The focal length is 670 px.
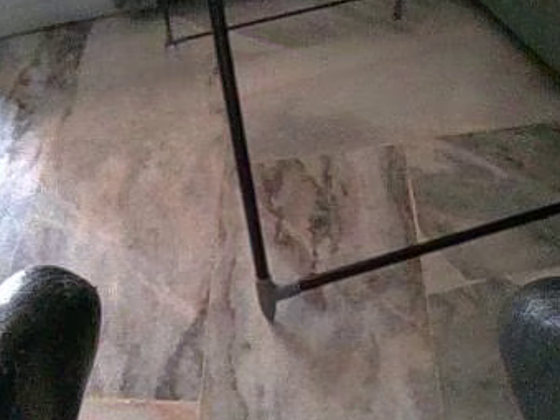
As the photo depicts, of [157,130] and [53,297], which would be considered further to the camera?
[157,130]

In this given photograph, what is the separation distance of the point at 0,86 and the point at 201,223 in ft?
1.67

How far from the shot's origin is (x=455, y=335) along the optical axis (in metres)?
0.89

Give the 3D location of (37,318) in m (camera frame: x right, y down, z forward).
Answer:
(-0.030, 0.013, 0.080)

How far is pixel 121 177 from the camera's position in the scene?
1078 mm

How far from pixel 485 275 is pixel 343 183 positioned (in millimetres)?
260

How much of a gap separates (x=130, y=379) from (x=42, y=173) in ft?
1.36

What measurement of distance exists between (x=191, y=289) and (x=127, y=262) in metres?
0.11

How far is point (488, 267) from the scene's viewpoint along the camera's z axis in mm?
966

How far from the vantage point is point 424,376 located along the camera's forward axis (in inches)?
33.41

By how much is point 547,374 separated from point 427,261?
2.969 feet

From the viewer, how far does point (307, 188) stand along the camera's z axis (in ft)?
3.50

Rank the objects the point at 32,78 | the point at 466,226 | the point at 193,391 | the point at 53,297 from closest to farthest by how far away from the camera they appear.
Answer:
the point at 53,297 < the point at 193,391 < the point at 466,226 < the point at 32,78

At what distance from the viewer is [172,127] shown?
115.9cm

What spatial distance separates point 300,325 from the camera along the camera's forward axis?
896 millimetres

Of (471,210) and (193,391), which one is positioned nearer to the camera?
(193,391)

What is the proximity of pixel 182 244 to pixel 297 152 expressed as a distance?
263 millimetres

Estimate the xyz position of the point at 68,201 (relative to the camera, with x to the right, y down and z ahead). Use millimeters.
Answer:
(-331, -12, 1040)

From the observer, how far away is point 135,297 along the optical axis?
92.2cm

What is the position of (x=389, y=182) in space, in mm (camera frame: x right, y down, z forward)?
(172, -43, 1077)

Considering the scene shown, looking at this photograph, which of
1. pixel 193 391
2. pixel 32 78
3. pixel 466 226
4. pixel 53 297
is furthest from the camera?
pixel 32 78

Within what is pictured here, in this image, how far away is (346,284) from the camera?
94.4 centimetres

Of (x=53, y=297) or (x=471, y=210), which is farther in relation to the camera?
(x=471, y=210)
